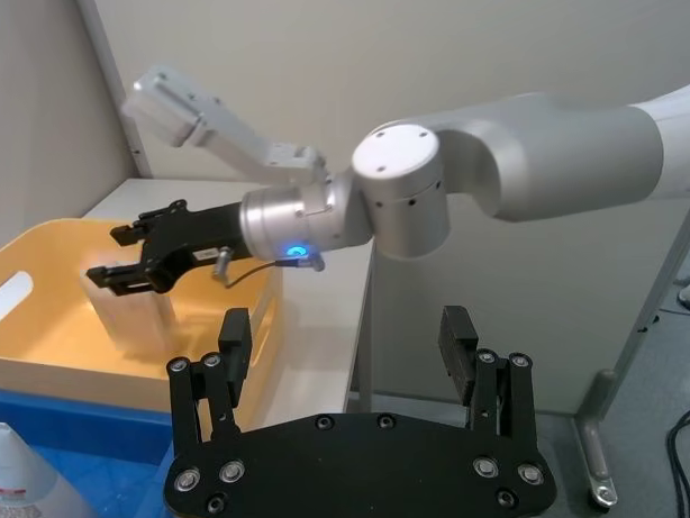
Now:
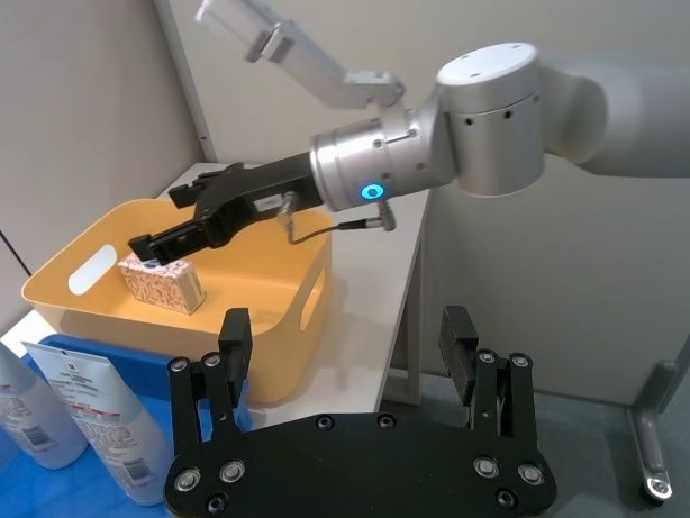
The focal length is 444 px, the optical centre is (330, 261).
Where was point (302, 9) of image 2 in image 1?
[245, 18]
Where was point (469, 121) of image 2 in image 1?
moved
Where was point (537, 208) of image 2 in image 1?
[485, 225]
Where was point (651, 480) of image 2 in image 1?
[597, 487]
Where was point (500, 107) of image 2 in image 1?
moved
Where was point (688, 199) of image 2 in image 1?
[622, 215]
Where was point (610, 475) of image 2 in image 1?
[560, 486]
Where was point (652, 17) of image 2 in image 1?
[586, 42]
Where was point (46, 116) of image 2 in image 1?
out of view
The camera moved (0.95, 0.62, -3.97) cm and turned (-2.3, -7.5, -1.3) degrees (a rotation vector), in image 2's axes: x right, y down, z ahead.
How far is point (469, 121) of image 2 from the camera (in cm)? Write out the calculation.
Same point in image 1: it moved, so can't triangulate
Depth ≈ 26.5 cm
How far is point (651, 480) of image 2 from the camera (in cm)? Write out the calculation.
Same point in image 1: (597, 487)
Lens distortion: small
Without the rotation = (597, 487) rotated by (2.3, 7.5, 1.3) degrees = (671, 492)
Disparity in x = 671 - 651 = 20 px
Pixels from centre = 671 - 330 = 341 px
Depth = (focal length × move right - pixels from centre × move ahead) / disparity = (444 × 0.95 - 341 × (-3.97)) / 20 = (421.8 - (-1353.77)) / 20 = 1775.57 / 20 = 88.8 cm
